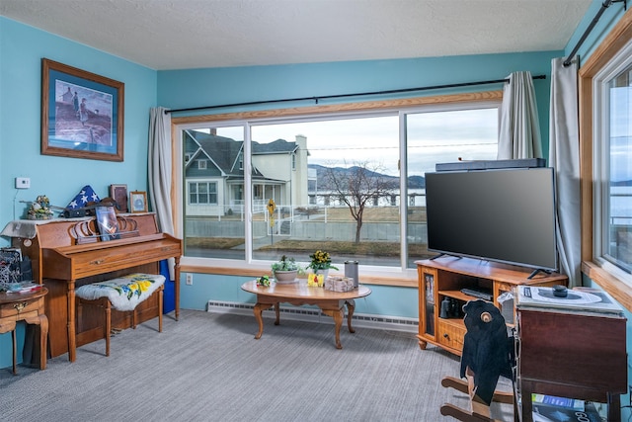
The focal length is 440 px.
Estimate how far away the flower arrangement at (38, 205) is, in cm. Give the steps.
Opposite edges: (26, 213), (53, 213)
Real span ~ 20.2 cm
Apparent span = 53 - 26 = 27 px
Distance from the camera = focal length * real span / apparent span = 440 * 20.2 / 27 = 329.2 cm
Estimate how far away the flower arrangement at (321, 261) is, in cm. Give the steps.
Opposite edges: (308, 267), (337, 267)
Real span ~ 25.8 cm
Apparent span = 337 - 308 = 29 px
Distance from the camera = focal length * real span / apparent span = 440 * 25.8 / 29 = 391.4 cm
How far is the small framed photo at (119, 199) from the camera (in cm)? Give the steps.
Opposite edges: (119, 184), (120, 212)
Real span ~ 27.4 cm
Apparent span = sqrt((120 - 119)**2 + (212 - 184)**2) = 28 px
Distance from the camera = focal length * real span / apparent span = 440 * 27.4 / 28 = 430.6 cm
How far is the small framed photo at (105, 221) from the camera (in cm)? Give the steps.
Opposite edges: (103, 205), (110, 240)
Real span ~ 30.5 cm
Apparent span = sqrt((110 - 103)**2 + (240 - 205)**2) = 36 px
Distance from the camera = focal length * real span / apparent span = 440 * 30.5 / 36 = 372.8 cm
